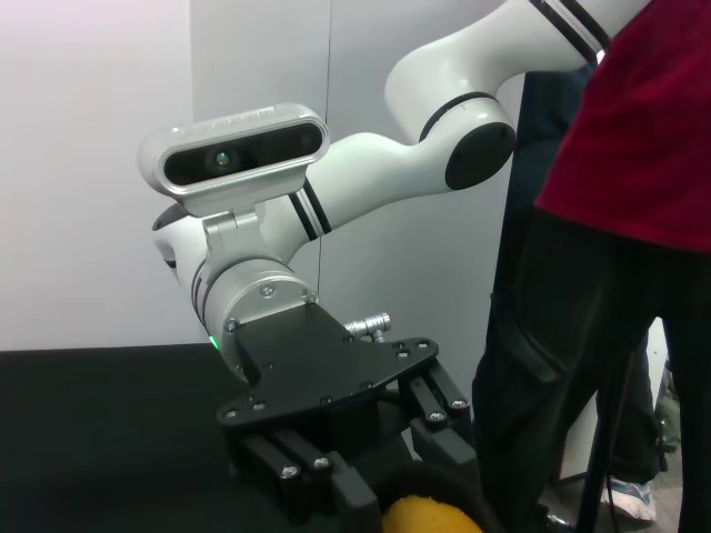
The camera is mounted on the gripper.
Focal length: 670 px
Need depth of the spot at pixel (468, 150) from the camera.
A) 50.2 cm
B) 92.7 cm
A
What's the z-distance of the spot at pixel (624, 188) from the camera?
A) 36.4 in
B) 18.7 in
A
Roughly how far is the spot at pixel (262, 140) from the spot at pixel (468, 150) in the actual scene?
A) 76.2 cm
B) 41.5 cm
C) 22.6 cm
C
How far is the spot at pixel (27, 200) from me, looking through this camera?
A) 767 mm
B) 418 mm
A
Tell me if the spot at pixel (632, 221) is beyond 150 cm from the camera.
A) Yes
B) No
B
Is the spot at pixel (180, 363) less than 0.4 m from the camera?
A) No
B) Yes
A
